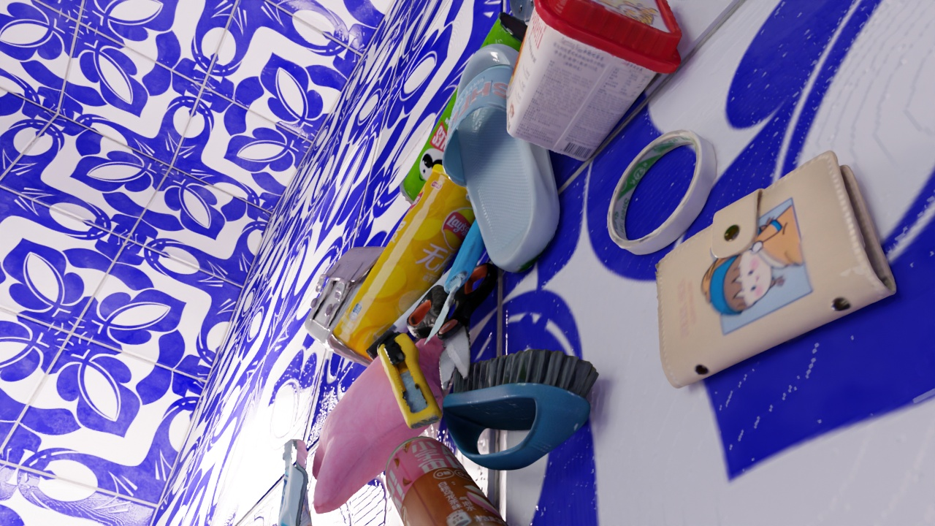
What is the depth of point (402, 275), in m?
0.678
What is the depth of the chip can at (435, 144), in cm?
75.2
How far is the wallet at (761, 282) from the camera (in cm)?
33.1
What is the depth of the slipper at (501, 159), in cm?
61.6
